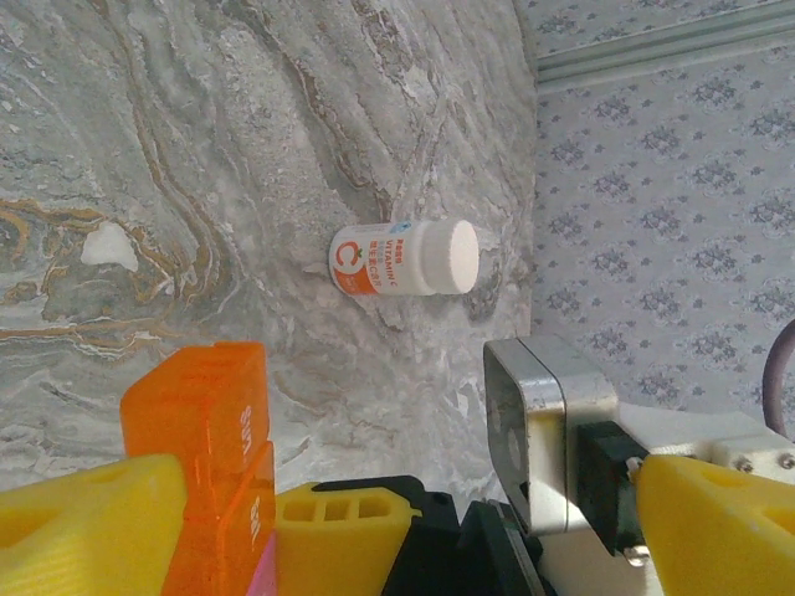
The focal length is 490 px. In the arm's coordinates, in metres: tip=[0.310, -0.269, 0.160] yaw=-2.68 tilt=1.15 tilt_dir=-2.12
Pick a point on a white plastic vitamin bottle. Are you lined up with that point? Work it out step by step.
White plastic vitamin bottle: pixel (406, 257)
Spot straight below the gripper: (242, 453)
Offset right in the image ≈ 0.151 m
Offset up in the image ≈ 0.067 m
Image right, in the arm's axes = (cos(yaw), sin(yaw)) = (cos(-2.68), sin(-2.68)) = (-0.895, -0.445)
Image up, in the arm's axes = (-sin(yaw), cos(yaw)) = (0.445, -0.895)
Move = offset right · image right + offset up · image up = 0.151 · (-0.895, -0.445) + 0.067 · (0.445, -0.895) = (-0.105, -0.127) m
Goal = tip + move = (0.310, -0.269) + (-0.105, -0.127) = (0.205, -0.396) m
Distance to move = √((-0.105)² + (-0.127)²) = 0.165 m
Lined up (within 0.02 m)? 0.165 ≥ 0.02, so no
